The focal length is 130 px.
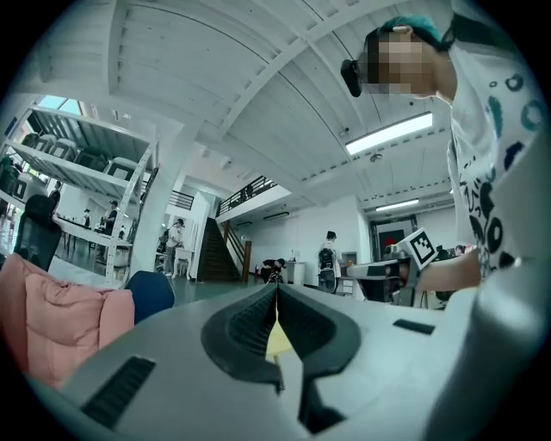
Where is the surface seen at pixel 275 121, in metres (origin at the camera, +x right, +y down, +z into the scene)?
(0.004, -1.404, 1.616)

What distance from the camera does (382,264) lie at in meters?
0.196

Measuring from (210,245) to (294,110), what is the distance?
497.1cm

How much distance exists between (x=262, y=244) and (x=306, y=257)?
2153mm

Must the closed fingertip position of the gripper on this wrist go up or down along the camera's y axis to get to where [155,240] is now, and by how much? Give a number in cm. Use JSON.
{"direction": "down", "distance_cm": 16.8}

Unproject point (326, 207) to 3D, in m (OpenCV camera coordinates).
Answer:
(1.553, -0.361, 3.723)

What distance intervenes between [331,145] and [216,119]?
1.853 meters

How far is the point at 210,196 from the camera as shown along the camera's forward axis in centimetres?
858.9

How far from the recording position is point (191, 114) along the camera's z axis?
4.586ft

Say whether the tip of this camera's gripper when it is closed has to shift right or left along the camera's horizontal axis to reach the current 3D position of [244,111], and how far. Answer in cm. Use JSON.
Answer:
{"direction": "left", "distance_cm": 43.2}

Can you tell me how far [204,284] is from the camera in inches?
107.06

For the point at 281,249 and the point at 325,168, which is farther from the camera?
the point at 281,249

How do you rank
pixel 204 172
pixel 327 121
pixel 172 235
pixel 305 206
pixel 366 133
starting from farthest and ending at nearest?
pixel 204 172 → pixel 305 206 → pixel 172 235 → pixel 327 121 → pixel 366 133

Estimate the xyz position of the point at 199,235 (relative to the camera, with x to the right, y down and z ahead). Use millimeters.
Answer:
(-1987, 433, 3127)

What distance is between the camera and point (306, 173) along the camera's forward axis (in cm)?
271.2

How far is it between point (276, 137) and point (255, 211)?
2.900m

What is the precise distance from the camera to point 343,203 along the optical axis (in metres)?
3.377

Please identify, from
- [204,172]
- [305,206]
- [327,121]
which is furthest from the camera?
[204,172]

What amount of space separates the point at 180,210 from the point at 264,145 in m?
6.252

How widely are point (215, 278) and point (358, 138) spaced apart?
4342 mm

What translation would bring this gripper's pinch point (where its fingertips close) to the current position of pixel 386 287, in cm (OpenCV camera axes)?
(22.0, 8.6, 8.8)

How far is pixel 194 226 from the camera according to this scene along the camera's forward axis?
378.3cm

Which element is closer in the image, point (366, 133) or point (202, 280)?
point (366, 133)

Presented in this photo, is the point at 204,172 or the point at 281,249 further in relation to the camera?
the point at 204,172

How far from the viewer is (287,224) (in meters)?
4.633

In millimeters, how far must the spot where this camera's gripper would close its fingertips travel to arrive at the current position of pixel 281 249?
4522

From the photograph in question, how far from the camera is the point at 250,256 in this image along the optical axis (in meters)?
3.912
